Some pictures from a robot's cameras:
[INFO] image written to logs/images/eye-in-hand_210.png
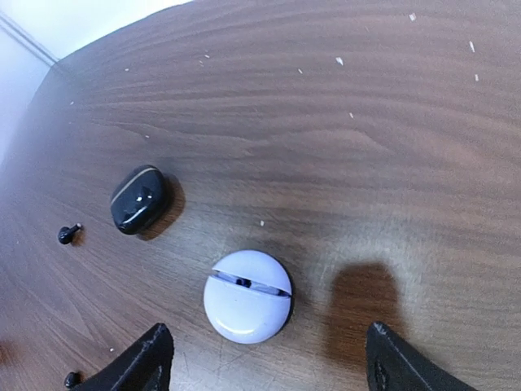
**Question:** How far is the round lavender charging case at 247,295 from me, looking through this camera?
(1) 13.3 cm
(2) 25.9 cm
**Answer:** (1)

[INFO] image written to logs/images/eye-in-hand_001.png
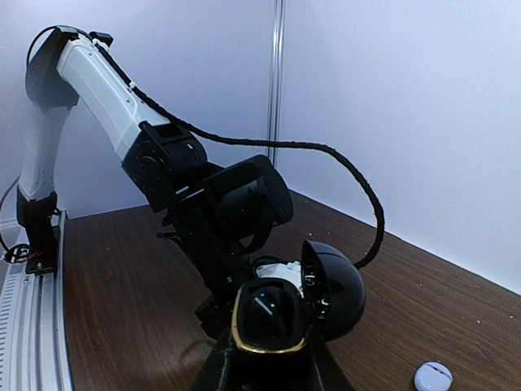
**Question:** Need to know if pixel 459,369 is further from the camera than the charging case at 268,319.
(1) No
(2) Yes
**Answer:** (2)

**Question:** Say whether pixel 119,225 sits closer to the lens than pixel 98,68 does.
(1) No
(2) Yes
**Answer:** (1)

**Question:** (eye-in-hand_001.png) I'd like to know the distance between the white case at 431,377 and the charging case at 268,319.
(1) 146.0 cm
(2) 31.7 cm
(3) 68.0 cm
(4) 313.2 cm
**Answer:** (2)

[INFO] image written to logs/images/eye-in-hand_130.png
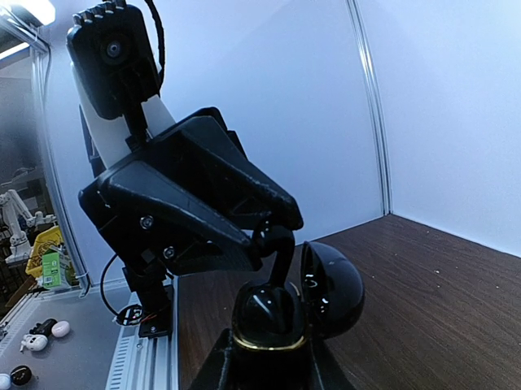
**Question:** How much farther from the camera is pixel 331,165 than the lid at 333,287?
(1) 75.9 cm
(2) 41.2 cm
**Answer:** (1)

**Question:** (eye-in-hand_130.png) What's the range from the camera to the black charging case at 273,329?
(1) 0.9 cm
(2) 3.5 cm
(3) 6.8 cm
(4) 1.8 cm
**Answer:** (3)

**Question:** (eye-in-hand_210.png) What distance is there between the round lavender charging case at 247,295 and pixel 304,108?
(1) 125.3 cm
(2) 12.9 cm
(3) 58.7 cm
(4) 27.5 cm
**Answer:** (2)

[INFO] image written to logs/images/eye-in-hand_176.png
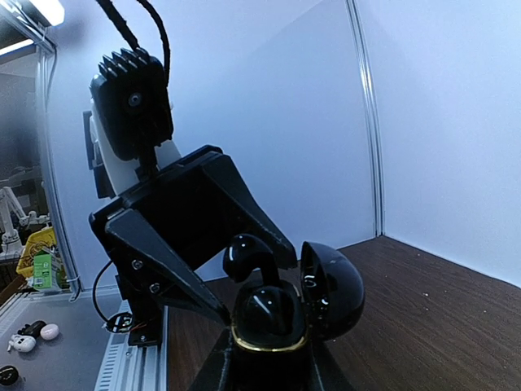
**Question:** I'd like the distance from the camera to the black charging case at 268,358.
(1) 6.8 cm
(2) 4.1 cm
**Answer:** (1)

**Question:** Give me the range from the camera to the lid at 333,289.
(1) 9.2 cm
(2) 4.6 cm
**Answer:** (1)

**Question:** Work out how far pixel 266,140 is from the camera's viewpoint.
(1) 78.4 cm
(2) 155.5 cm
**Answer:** (1)

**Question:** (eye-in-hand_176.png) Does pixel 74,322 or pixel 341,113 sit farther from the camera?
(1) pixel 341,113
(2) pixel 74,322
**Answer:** (1)

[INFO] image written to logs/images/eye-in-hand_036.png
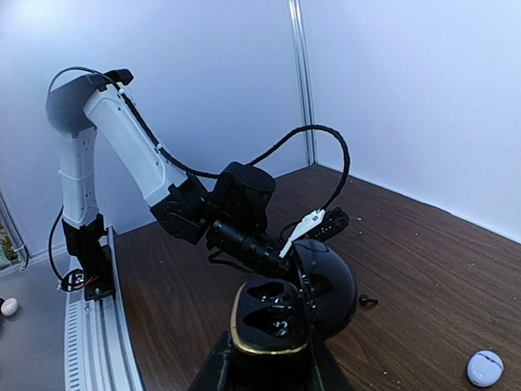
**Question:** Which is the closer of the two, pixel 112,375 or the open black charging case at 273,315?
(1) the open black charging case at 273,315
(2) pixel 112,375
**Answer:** (1)

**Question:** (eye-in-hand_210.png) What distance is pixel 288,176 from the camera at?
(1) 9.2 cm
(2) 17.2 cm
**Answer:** (2)

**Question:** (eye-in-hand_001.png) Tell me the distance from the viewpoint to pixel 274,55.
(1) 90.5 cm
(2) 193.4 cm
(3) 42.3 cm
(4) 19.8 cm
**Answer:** (1)

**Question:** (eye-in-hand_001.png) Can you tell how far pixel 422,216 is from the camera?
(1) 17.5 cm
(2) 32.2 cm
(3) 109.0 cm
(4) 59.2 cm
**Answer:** (4)

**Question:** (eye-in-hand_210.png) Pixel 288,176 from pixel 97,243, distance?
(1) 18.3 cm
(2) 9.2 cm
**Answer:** (1)

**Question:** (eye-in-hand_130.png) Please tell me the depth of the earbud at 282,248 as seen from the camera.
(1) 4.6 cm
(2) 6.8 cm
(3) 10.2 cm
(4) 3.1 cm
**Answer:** (3)

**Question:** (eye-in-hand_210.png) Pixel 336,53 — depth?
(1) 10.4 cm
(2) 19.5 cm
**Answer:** (2)

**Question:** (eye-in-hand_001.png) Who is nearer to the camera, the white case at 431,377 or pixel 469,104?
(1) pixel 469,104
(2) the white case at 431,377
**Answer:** (2)

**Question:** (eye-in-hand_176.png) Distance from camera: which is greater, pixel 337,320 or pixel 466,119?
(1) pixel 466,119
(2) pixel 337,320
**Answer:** (1)

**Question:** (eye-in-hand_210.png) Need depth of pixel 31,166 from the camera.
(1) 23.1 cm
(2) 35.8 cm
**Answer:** (2)

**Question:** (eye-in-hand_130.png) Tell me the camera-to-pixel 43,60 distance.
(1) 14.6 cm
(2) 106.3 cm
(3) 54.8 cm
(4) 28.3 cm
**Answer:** (3)

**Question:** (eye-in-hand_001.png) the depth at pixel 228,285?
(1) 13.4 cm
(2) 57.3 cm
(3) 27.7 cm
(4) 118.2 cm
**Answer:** (3)

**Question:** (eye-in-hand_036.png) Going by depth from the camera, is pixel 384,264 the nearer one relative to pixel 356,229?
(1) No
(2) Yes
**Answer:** (2)

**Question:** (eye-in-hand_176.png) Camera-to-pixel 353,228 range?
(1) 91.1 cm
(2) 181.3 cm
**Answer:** (1)

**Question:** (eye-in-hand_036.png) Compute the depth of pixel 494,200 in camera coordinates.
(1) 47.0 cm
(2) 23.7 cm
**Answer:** (1)

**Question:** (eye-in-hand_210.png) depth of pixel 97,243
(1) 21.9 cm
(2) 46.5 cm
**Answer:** (1)

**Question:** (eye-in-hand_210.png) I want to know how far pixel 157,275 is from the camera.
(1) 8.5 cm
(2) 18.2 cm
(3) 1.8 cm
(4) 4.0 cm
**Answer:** (2)

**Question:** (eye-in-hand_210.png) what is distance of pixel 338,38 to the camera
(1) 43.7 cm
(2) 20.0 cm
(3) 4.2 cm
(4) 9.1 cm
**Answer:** (2)

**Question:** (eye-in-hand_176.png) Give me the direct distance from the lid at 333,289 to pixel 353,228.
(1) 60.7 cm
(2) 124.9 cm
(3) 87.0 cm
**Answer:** (3)

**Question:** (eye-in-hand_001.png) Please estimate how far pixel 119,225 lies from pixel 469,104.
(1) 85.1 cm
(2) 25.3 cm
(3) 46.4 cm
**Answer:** (1)

